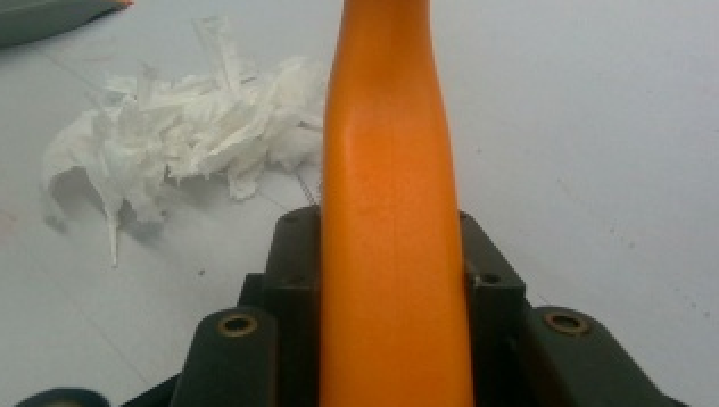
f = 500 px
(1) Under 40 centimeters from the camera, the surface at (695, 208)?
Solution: yes
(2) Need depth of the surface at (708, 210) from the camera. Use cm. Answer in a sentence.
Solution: The distance from the camera to the surface at (708, 210) is 21.8 centimeters.
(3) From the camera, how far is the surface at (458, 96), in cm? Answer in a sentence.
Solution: The range from the camera to the surface at (458, 96) is 27.8 centimeters.
